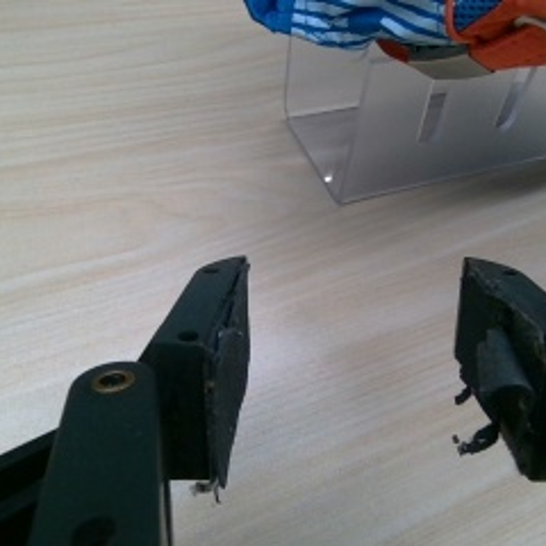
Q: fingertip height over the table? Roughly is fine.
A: I'd estimate 6 cm.
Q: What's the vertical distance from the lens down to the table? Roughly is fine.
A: The camera is at 15 cm.
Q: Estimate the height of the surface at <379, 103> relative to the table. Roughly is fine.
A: It's 5 cm up.
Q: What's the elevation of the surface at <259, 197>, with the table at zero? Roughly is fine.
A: Its height is 0 cm.
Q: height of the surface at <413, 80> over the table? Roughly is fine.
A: It's 6 cm up.
